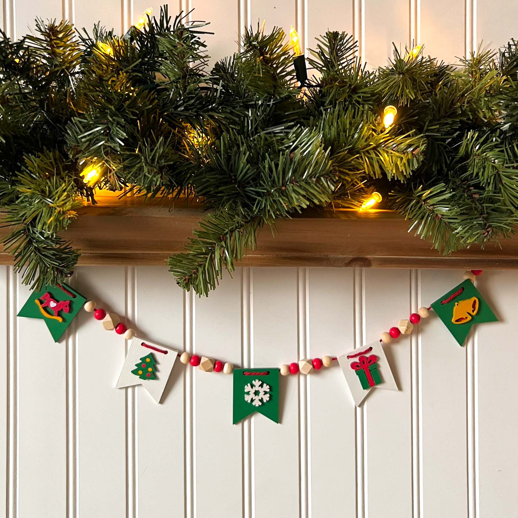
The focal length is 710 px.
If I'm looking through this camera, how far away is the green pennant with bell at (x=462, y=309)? 58 centimeters
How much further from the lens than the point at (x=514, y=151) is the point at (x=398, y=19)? 8 centimeters
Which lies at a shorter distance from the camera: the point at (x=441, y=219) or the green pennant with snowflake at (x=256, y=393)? The point at (x=441, y=219)
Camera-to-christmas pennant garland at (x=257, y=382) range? 57 centimeters
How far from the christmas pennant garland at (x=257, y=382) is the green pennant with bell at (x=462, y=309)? 18 centimeters
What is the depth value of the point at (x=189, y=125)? 50 centimeters
